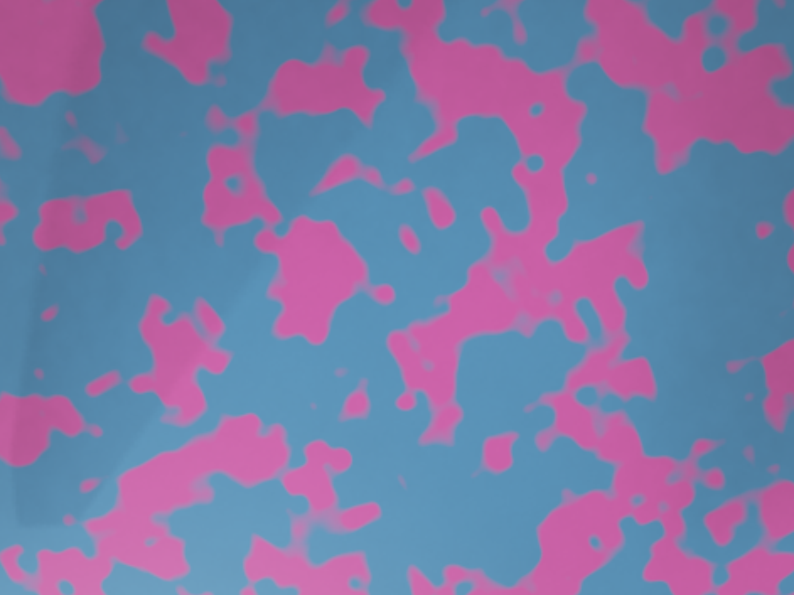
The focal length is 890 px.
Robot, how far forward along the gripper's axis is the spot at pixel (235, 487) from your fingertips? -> Approx. 0.9in
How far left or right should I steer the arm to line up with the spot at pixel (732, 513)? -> 2.2in to the right
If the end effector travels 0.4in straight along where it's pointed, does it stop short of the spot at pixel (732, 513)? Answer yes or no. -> Yes
